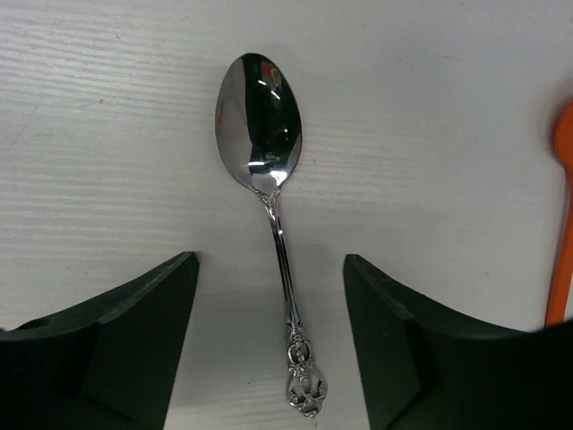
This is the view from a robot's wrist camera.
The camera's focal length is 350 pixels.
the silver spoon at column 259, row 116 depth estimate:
124 millimeters
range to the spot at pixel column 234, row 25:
135 millimeters
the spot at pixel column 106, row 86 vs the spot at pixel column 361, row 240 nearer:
the spot at pixel column 106, row 86
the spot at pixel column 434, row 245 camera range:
167 millimeters
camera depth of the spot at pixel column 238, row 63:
121 millimeters
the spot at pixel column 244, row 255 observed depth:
150 millimeters
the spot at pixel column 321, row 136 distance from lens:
148 millimeters
